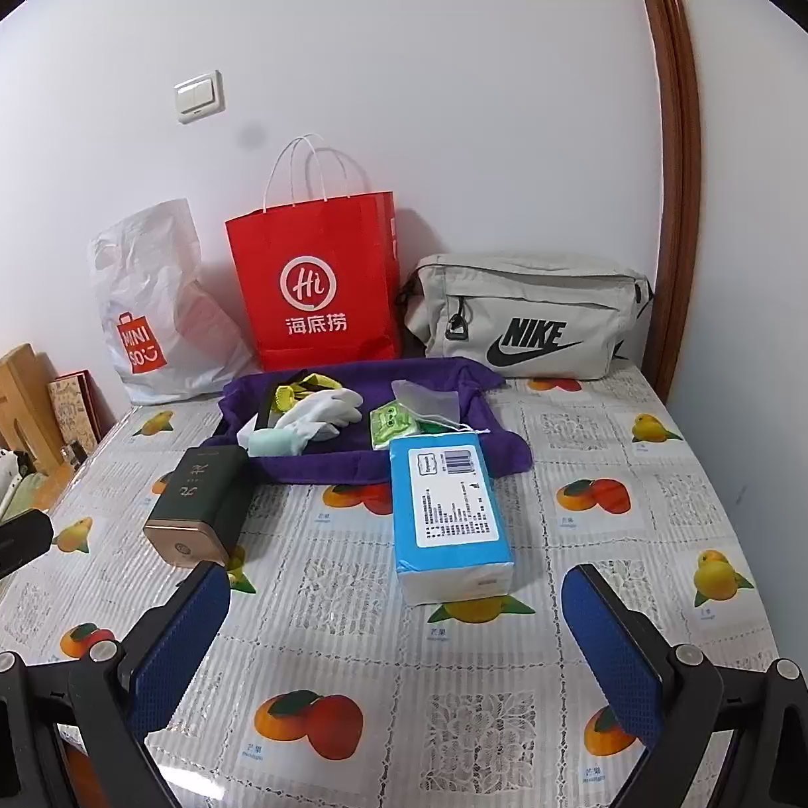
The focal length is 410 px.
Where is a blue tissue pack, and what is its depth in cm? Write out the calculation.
Position in the image: (448, 510)
Endpoints: (393, 522), (500, 513)
Size in the image = √((500 − 393)² + (522 − 513)²) = 107 px
Actual size ≈ 8.7 cm
Distance from the camera = focal length × actual size ÷ size in the image = 410 × 8.7 ÷ 107 = 33.3 cm
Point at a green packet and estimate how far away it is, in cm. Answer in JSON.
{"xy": [392, 423], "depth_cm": 45.8}
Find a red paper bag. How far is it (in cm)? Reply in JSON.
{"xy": [316, 279], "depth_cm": 53.6}
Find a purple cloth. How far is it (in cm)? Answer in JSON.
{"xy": [510, 450], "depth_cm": 43.5}
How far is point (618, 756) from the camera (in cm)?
19.6
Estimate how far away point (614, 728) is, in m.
0.21
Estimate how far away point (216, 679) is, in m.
0.27
